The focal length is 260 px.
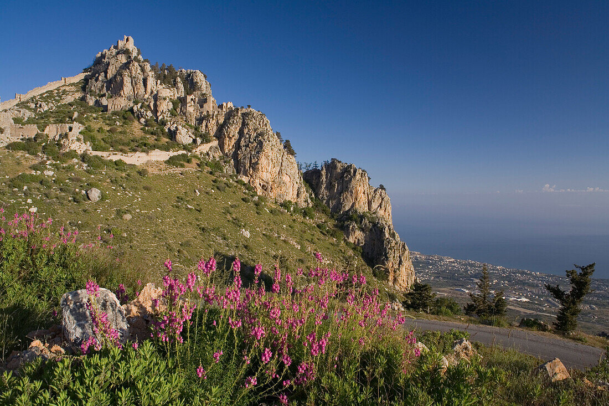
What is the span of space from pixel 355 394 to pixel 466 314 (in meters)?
23.9

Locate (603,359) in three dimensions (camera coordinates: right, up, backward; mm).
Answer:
(5886, -3082, -5094)

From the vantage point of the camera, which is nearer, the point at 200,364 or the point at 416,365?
the point at 200,364

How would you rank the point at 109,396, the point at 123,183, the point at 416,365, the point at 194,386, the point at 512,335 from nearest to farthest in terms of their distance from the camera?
the point at 109,396 → the point at 194,386 → the point at 416,365 → the point at 512,335 → the point at 123,183

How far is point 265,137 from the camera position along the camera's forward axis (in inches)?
1748

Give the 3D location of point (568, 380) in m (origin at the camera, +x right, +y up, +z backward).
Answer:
(4.18, -2.81, -4.10)

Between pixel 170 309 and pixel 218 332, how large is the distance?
0.64 m

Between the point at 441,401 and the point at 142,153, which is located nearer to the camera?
the point at 441,401

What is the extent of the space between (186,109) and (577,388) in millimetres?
53544

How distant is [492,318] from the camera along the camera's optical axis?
48.0 feet

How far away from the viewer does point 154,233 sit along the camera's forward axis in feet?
68.1

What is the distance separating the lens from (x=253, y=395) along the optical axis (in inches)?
108

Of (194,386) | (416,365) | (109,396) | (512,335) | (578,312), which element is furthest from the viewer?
(578,312)

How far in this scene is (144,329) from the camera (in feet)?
11.6

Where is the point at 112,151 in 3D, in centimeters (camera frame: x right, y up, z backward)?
(-2283, 611, -3073)

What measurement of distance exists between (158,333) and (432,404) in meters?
2.78

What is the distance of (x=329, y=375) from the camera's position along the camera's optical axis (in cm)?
273

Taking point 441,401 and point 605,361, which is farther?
point 605,361

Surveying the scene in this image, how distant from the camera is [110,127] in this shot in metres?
36.0

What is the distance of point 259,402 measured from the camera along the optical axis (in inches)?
113

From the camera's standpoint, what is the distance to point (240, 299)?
12.0 ft

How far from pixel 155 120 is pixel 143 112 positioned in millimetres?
2042

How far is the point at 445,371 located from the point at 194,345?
2.76 meters
